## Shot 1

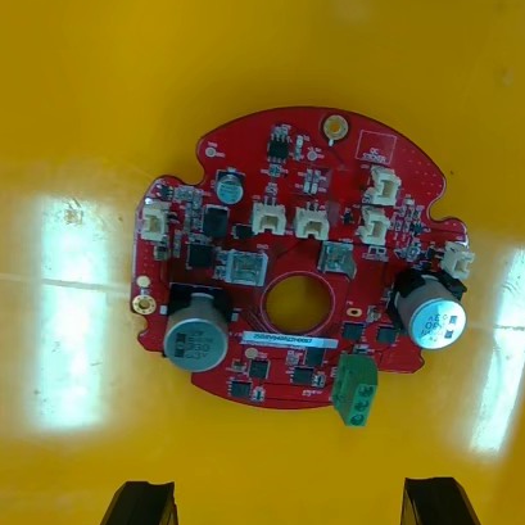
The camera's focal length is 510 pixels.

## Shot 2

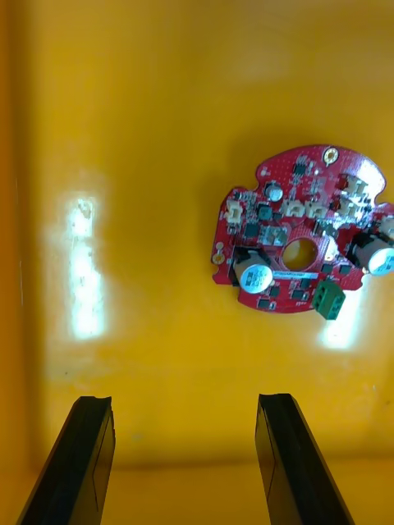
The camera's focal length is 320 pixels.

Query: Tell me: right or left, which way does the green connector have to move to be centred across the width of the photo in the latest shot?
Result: Left.
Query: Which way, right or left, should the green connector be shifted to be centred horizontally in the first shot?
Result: Left.
